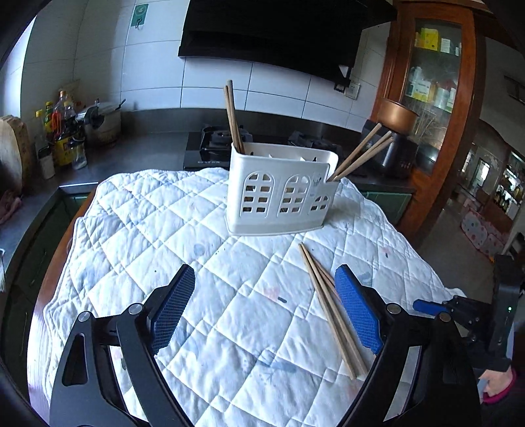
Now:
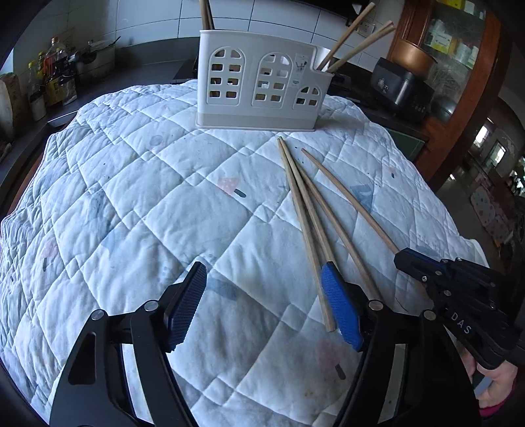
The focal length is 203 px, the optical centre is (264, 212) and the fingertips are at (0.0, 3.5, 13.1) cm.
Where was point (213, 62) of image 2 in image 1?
[247, 184]
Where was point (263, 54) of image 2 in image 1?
[288, 176]
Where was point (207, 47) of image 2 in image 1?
[242, 171]
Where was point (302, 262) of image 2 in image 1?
[330, 341]
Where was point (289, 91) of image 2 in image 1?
[306, 202]
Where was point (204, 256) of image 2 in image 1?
[269, 349]
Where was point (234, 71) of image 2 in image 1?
[264, 191]
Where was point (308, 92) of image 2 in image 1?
[320, 200]
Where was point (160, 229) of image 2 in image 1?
[234, 335]
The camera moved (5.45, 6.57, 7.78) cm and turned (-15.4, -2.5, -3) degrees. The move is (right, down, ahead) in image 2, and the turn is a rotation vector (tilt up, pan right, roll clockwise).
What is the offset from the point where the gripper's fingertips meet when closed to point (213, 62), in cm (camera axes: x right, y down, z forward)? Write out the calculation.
Match in image 1: (247, 184)
Lens distortion: too large to triangulate
Estimated depth: about 19.0 cm
Right of the camera: about -6.3 cm
Down from the camera: about -18.1 cm
Offset = (right, down, depth) - fingertips = (-6.3, -18.1, 19.0) - (0.0, 3.5, 13.1) = (-6.3, -21.6, 5.9) cm
Is that point where the fingertips would close? no
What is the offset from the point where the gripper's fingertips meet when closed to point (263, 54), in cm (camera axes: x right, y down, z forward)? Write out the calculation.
Match in image 1: (288, 176)
Lens distortion: too large to triangulate
Estimated depth: about 19.0 cm
Right of the camera: about -0.2 cm
Down from the camera: about -19.1 cm
Offset = (right, down, depth) - fingertips = (-0.2, -19.1, 19.0) - (0.0, 3.5, 13.1) = (-0.2, -22.6, 5.9) cm
Is that point where the fingertips would close? no
